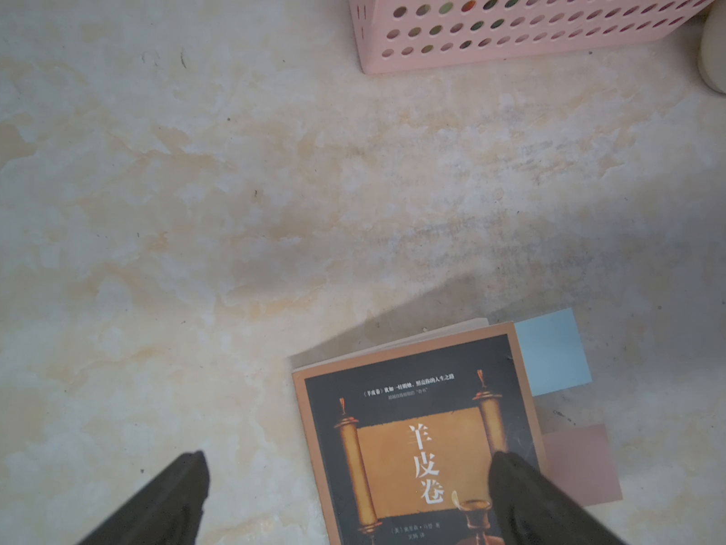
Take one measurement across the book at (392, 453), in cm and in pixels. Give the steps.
Physical size: about 13.8 cm
Edge pixels: (314, 471), (537, 420)
Size in the image = sqrt((537 - 314)^2 + (471 - 420)^2) = 229 px
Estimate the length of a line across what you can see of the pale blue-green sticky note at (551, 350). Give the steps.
Physical size: about 5.2 cm
Edge pixels: (542, 316), (562, 389)
Size in the image = sqrt((562 - 542)^2 + (389 - 316)^2) = 76 px
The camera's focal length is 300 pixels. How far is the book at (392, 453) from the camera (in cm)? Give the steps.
Depth = focal length * physical size / size in the image = 300 * 13.8 / 229 = 18.1 cm
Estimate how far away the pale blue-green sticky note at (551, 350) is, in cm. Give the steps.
Depth = focal length * physical size / size in the image = 300 * 5.2 / 76 = 20.5 cm
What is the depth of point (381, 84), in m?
0.236
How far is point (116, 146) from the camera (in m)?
0.217
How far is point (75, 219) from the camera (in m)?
0.211
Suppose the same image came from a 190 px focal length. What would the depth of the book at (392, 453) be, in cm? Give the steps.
Depth = focal length * physical size / size in the image = 190 * 13.8 / 229 = 11.4 cm
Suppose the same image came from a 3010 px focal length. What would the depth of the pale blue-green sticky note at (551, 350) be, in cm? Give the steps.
Depth = focal length * physical size / size in the image = 3010 * 5.2 / 76 = 205.9 cm
